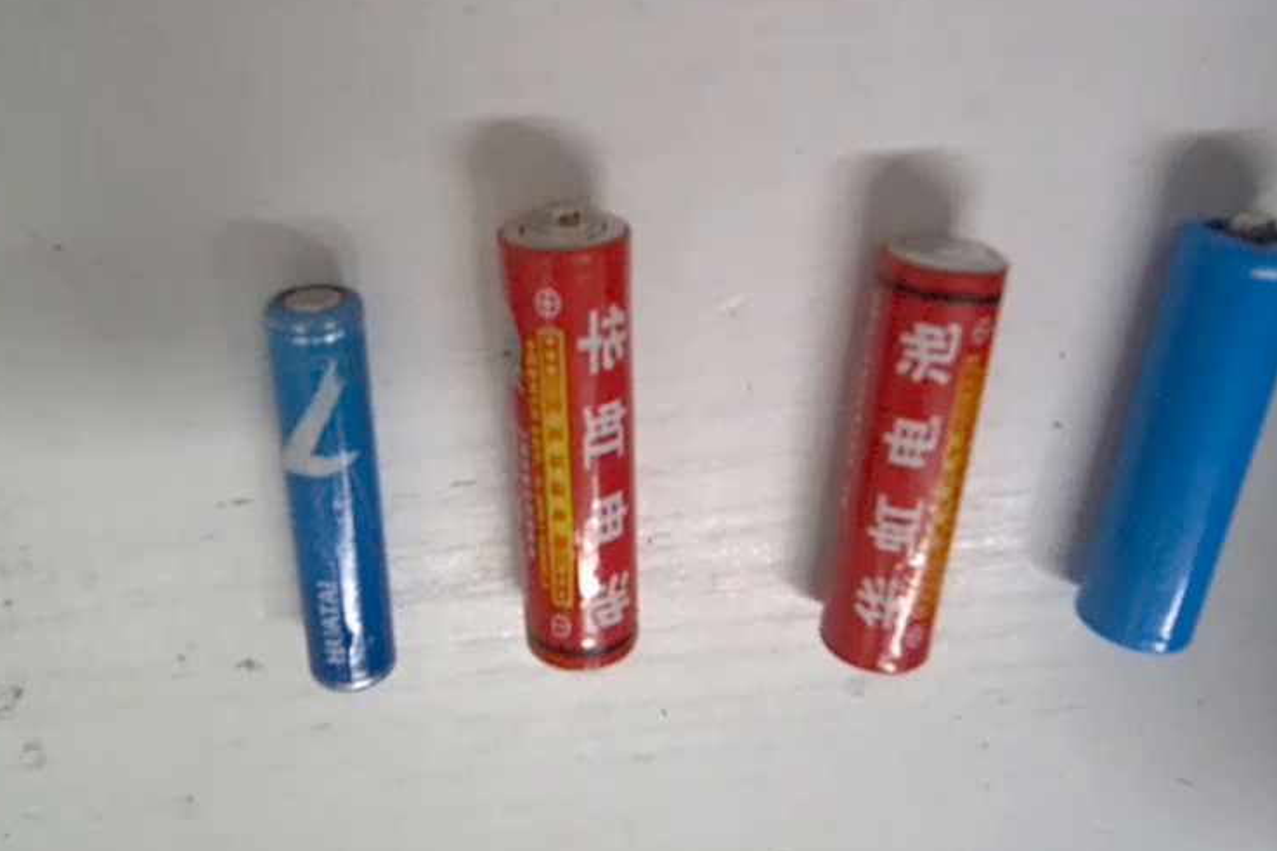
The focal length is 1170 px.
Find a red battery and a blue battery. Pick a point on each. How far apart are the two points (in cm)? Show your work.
Red battery: pixel (934, 276), depth ≈ 11.9 cm
Blue battery: pixel (1236, 290), depth ≈ 12.4 cm
Gap in the image plane ≈ 3.4 cm
Depth gap = 12.4 - 11.9 = 0.5 cm
Straight-line distance = √(gap in the image plane² + depth gap²) = √(3.4² + 0.5²) = 3.4 cm
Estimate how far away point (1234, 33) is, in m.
0.124
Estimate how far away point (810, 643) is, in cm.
15.1
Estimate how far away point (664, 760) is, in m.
0.155
